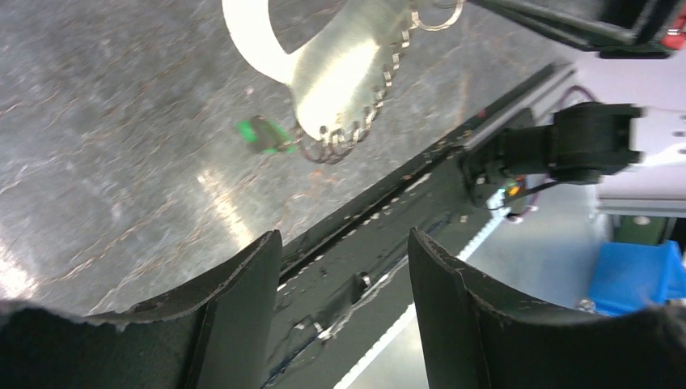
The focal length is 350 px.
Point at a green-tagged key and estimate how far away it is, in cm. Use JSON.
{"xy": [261, 135], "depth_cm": 28.0}
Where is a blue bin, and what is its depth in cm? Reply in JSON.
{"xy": [639, 275], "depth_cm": 63.8}
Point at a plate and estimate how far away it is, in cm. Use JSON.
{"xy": [340, 65], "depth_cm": 14.1}
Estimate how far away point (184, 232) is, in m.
0.246
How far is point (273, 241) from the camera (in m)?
0.135
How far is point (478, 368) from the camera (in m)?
0.072
